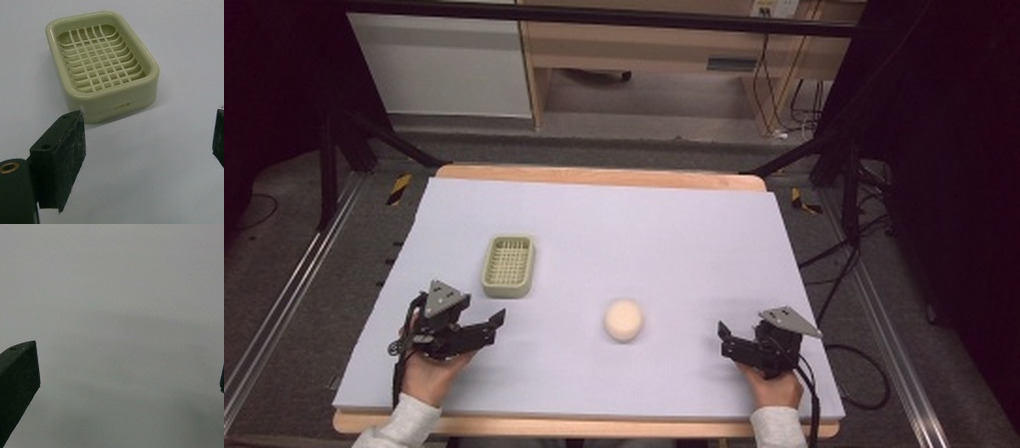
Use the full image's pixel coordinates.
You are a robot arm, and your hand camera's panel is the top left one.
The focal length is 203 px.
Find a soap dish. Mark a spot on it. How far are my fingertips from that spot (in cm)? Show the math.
Where the fingertips would meet: pixel (146, 125), depth ≈ 11.4 cm
Soap dish: pixel (103, 63), depth ≈ 20.5 cm
Forward = object depth − fingertip depth = 20.5 − 11.4 = 9.1 cm
Right of the fingertips ≈ -3.6 cm
Down from the fingertips ≈ -5.7 cm
Straight-line distance = √(forward² + right² + down²) = √(9.1² + (-3.6)² + (-5.7)²) = 11.3 cm
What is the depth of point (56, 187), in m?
0.070
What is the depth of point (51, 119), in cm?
18.2
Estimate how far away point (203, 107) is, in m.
0.197
